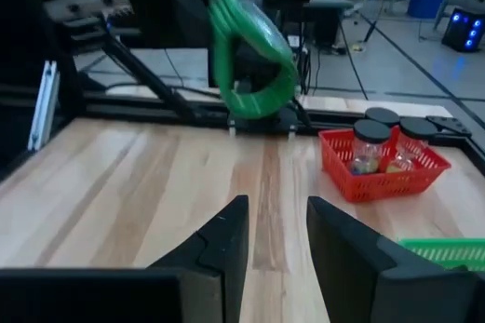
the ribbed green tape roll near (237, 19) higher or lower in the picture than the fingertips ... higher
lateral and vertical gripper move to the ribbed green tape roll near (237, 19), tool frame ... left 1.6 centimeters, up 6.6 centimeters
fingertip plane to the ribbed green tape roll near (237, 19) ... 5.6 centimeters
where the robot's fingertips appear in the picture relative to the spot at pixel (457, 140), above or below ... below
